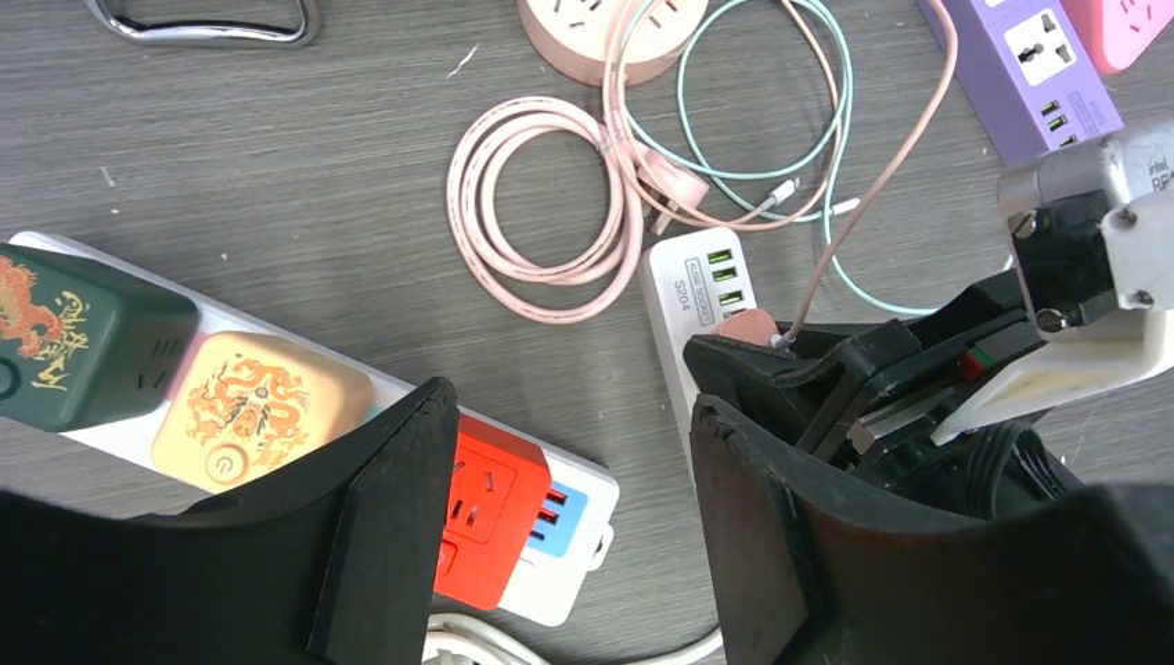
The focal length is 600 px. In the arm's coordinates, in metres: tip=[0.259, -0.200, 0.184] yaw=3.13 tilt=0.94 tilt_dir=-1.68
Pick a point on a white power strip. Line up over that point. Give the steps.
White power strip: pixel (695, 273)
Spot straight below the gripper: (534, 389)
Gap right in the image ≈ 0.079 m
Gap up in the image ≈ 0.058 m
Image right, in the arm's axes = (cos(yaw), sin(yaw)) = (cos(3.13), sin(3.13)) = (-1.000, 0.012)
Image up, in the arm's axes = (-sin(yaw), cos(yaw)) = (-0.012, -1.000)
Move = gap right × image right + gap up × image up = 0.079 × (-1.000, 0.012) + 0.058 × (-0.012, -1.000) = (-0.080, -0.057) m
Target = tip + move = (0.259, -0.200) + (-0.080, -0.057) = (0.179, -0.257) m
Length of the move = √((-0.080)² + (-0.057)²) = 0.098 m
Lined up to begin with (within 0.02 m)? 0.098 ≥ 0.02, so no
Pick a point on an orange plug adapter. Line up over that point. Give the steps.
Orange plug adapter: pixel (499, 488)
Spot straight below the gripper: (534, 389)
Gap right in the image ≈ -0.018 m
Gap up in the image ≈ -0.036 m
Image right, in the arm's axes = (cos(yaw), sin(yaw)) = (cos(3.13), sin(3.13)) = (-1.000, 0.012)
Image up, in the arm's axes = (-sin(yaw), cos(yaw)) = (-0.012, -1.000)
Move = gap right × image right + gap up × image up = -0.018 × (-1.000, 0.012) + (-0.036) × (-0.012, -1.000) = (0.018, 0.036) m
Target = tip + move = (0.259, -0.200) + (0.018, 0.036) = (0.277, -0.164) m
Length of the move = √(0.018² + 0.036²) = 0.040 m
Lined up to begin with (within 0.02 m)? 0.040 ≥ 0.02, so no
